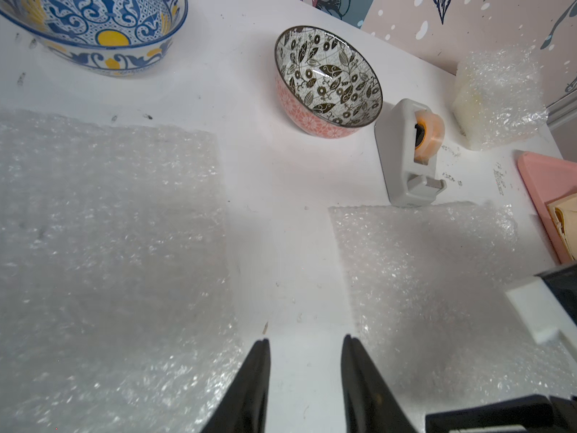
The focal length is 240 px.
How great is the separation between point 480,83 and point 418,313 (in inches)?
12.59

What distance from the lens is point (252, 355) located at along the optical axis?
0.08 metres

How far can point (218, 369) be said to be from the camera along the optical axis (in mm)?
168

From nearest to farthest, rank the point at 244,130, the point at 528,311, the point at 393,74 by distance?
the point at 528,311 → the point at 244,130 → the point at 393,74

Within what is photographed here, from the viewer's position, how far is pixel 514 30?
0.40 m

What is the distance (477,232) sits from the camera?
12.13 inches

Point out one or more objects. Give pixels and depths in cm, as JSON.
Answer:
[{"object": "black-and-white bowl", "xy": [329, 80], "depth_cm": 27.8}, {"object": "blue-and-yellow bowl", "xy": [103, 33], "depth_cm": 21.7}]

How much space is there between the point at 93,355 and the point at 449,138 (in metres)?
0.47

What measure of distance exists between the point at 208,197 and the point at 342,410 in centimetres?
18.8

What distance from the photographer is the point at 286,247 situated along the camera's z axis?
214 mm

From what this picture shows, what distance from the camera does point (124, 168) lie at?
0.19 meters

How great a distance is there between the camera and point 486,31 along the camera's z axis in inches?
16.01

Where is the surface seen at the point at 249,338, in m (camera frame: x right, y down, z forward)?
(-0.027, 0.083, 0.181)

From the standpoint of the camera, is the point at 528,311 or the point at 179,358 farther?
the point at 179,358

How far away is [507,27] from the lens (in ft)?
1.31

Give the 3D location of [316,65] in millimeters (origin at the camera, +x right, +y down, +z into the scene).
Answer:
(32, -160, 270)

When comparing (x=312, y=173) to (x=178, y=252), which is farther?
(x=312, y=173)

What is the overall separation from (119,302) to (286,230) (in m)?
0.13
